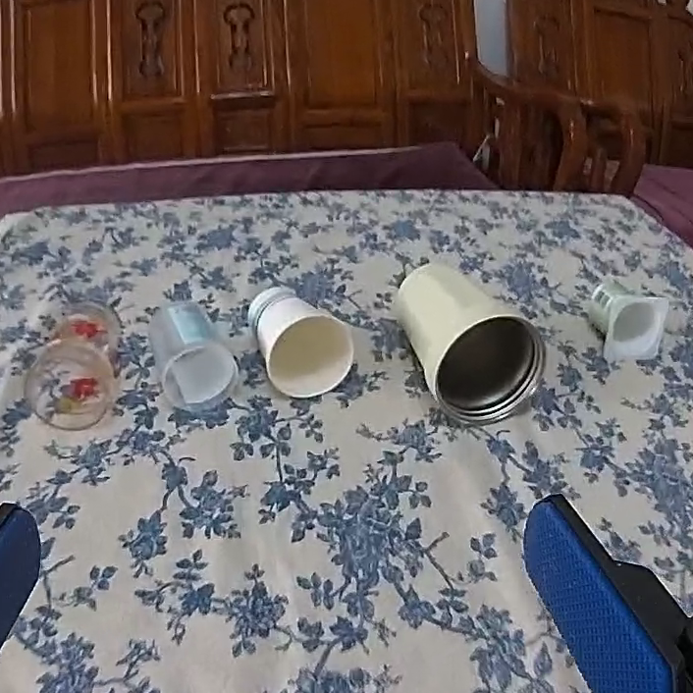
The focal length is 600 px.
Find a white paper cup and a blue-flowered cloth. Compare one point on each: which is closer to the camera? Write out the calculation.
White paper cup: pixel (309, 347), depth ~ 46.1 cm
Blue-flowered cloth: pixel (282, 663), depth ~ 28.5 cm
Comparison: 28.5 < 46.1
Closer: blue-flowered cloth
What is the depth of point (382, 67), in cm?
138.6
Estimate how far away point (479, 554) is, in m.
0.340
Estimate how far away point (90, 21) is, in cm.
132.1
